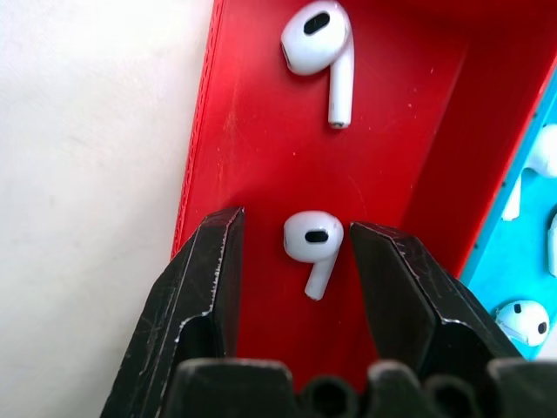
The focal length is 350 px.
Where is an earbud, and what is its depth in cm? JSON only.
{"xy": [316, 39], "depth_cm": 8.1}
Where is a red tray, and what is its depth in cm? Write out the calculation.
Pixel: (453, 76)
Opposite edges: (189, 156), (490, 205)
Size in pixels = sqrt((490 - 189)**2 + (205 - 156)**2) = 305 px
Real size ~ 7.6 cm
Depth = focal length * real size / size in pixels = 350 * 7.6 / 305 = 8.7 cm
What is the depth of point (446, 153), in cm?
9.6
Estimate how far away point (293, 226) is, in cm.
10.0
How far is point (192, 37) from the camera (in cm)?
9.0
